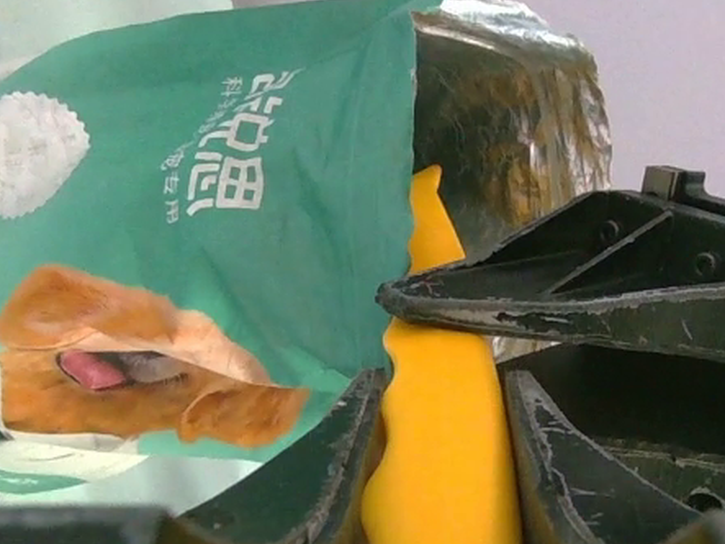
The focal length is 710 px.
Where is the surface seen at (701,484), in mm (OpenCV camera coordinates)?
(79, 49, 153)

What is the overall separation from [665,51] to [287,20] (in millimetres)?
568

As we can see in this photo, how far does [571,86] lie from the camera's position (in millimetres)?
234

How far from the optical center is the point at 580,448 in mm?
96

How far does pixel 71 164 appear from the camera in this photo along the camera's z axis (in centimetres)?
23.9

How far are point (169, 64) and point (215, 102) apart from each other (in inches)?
1.09

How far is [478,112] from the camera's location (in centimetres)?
22.5

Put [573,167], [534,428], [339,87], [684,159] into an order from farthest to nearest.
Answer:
[684,159] > [573,167] > [339,87] > [534,428]

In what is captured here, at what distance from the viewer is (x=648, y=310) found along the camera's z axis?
14.0cm

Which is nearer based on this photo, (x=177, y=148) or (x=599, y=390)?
(x=599, y=390)

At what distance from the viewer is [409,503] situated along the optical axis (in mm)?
97

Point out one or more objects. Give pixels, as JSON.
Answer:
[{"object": "bag", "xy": [169, 215]}]

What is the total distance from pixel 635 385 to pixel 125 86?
18.4 centimetres

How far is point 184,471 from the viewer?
0.565 metres

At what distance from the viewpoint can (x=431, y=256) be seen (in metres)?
0.176

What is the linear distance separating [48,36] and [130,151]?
403 mm

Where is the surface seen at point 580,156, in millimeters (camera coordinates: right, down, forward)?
(77, -41, 241)

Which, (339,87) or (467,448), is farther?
(339,87)
